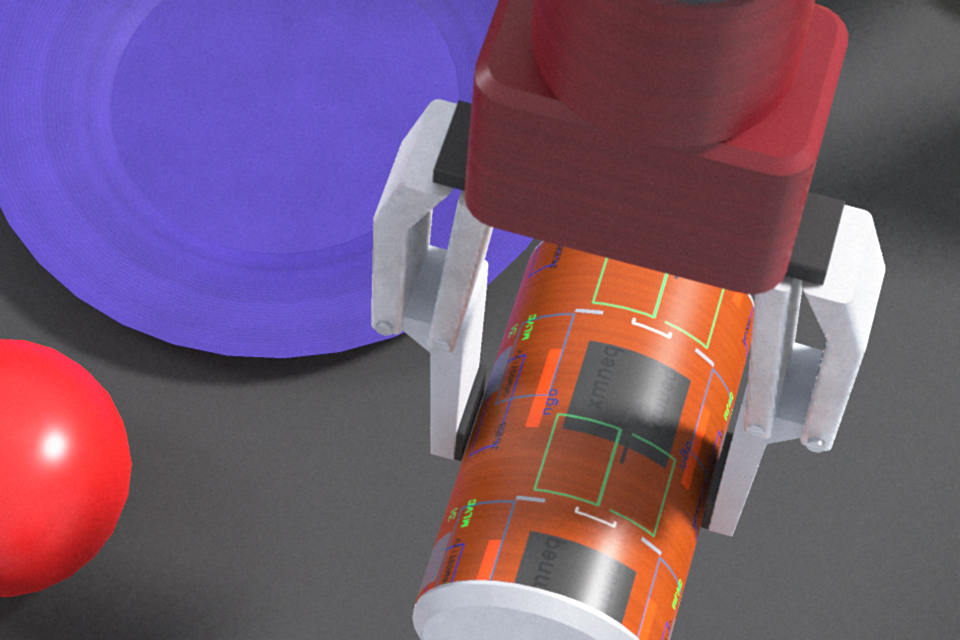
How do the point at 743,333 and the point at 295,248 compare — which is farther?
the point at 295,248

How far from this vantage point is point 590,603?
2.210ft

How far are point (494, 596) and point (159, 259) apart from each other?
0.309 metres

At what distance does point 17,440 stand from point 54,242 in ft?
0.389

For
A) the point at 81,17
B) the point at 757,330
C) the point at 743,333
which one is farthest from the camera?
the point at 81,17

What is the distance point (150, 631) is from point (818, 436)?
1.033 ft

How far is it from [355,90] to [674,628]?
233 millimetres

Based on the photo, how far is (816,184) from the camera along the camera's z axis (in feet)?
3.192

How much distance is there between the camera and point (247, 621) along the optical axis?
899mm

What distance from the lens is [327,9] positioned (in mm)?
1001

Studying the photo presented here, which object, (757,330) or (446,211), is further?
(446,211)

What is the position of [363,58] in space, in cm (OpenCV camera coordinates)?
(-4.3, -9.6, 99.1)

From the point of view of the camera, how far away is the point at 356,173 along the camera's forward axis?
97.0cm

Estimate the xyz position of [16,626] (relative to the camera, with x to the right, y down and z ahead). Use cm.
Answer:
(-15.4, 10.2, 89.8)

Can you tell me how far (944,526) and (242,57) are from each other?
30.5cm

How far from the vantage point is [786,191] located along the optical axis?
1.854 feet

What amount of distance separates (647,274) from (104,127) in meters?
0.317

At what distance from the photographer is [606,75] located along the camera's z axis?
0.541 metres

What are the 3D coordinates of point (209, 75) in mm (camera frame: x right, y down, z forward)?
(-99, -89, 988)

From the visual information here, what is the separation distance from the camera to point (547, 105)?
0.564 meters

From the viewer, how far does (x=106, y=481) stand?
862mm

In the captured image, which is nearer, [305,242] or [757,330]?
[757,330]

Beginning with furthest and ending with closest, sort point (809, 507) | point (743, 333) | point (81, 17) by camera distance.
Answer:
1. point (81, 17)
2. point (809, 507)
3. point (743, 333)
